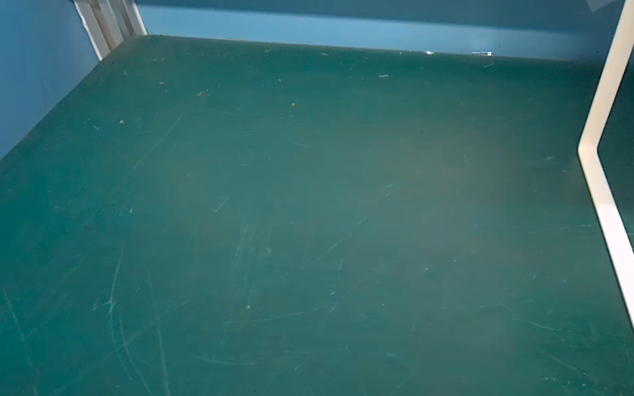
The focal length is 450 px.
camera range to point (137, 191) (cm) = 28.6
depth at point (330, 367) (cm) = 18.6
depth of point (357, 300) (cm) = 20.8
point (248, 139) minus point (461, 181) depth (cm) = 5.4
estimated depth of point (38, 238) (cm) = 26.7
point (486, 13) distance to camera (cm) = 37.0
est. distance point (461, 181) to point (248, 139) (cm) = 14.1
